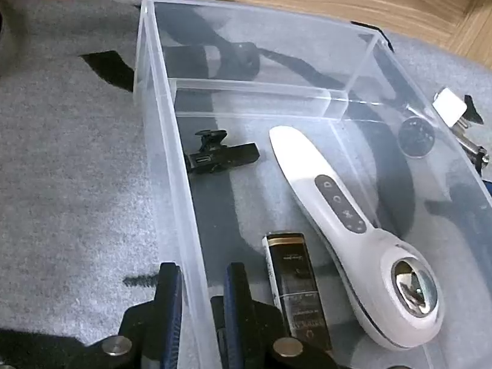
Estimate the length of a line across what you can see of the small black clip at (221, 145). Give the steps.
Actual span ≈ 2.3 cm
Edge pixels: (220, 129), (223, 170)
Span in the image = √((223 − 220)² + (170 − 129)²) = 41 px
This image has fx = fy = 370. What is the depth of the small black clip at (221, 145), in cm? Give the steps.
Depth = focal length × actual span / span in the image = 370 × 2.3 / 41 = 20.8 cm
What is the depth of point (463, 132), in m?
0.318
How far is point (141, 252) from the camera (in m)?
0.178
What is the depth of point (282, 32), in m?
0.214
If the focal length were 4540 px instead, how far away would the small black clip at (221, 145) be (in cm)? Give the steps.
Depth = focal length × actual span / span in the image = 4540 × 2.3 / 41 = 254.7 cm
